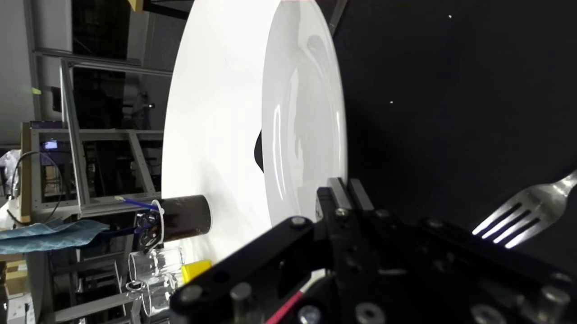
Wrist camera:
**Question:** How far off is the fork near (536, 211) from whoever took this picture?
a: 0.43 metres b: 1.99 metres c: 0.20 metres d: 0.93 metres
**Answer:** c

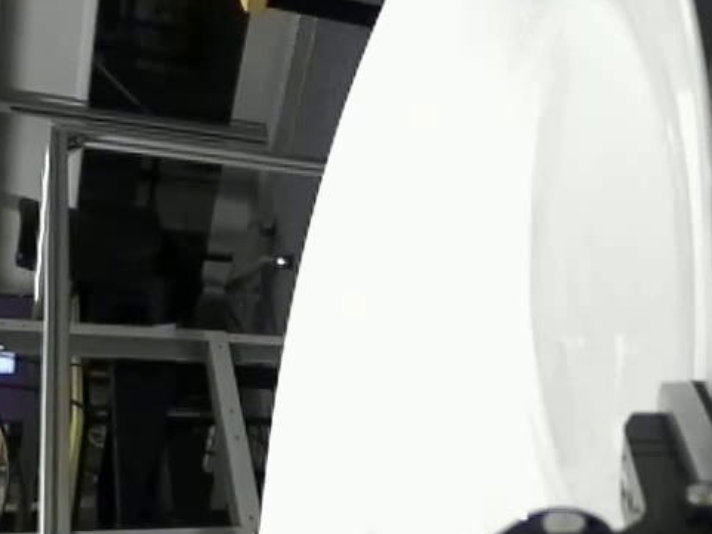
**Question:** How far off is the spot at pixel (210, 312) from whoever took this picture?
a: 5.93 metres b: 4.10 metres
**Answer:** b

